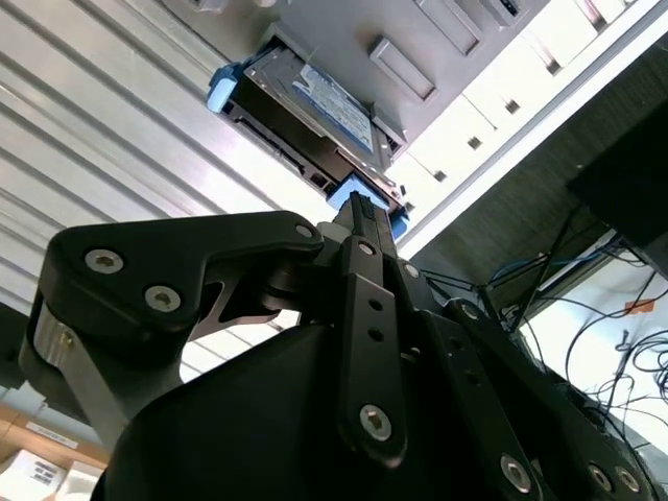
### Estimate the distance from the camera to the surface at <291, 365>.
1. 25 centimetres
2. 14 centimetres
3. 8 centimetres
3

### How far is the surface at <139, 136> from me, looking through this camera?
1. 59 centimetres
2. 21 centimetres
3. 35 centimetres
4. 100 centimetres
3

### Say the depth of the surface at <153, 319>.
1. 26 centimetres
2. 4 centimetres
3. 13 centimetres
4. 7 centimetres
4

### Roughly how much farther back than the surface at <171, 206> is the surface at <624, 240>?
1. 59 centimetres
2. 96 centimetres
3. 37 centimetres
4. 155 centimetres
1

### Guess how far the surface at <342, 164> is from the lens.
1. 99 centimetres
2. 34 centimetres
3. 20 centimetres
4. 58 centimetres
3

